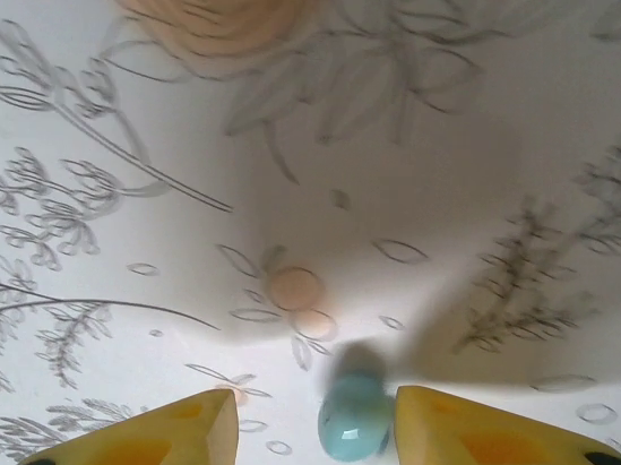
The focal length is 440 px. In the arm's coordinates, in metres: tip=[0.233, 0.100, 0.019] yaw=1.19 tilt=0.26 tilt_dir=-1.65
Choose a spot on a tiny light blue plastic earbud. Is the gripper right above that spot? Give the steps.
Tiny light blue plastic earbud: at (356, 412)
Where the gripper would land: (325, 376)
Gap right in the image ≈ 0.008 m
Gap up in the image ≈ -0.003 m
Image right, in the arm's axes = (cos(yaw), sin(yaw)) = (cos(1.19), sin(1.19)) = (0.372, 0.928)
Image up, in the arm's axes = (-sin(yaw), cos(yaw)) = (-0.928, 0.372)
Move = gap right * image right + gap up * image up = 0.008 * (0.372, 0.928) + (-0.003) * (-0.928, 0.372) = (0.006, 0.006) m
Goal = tip + move = (0.233, 0.100) + (0.006, 0.006) = (0.239, 0.106) m
Length of the move = sqrt(0.006^2 + 0.006^2) = 0.008 m
Lined up (within 0.02 m)? 0.008 < 0.02, so yes
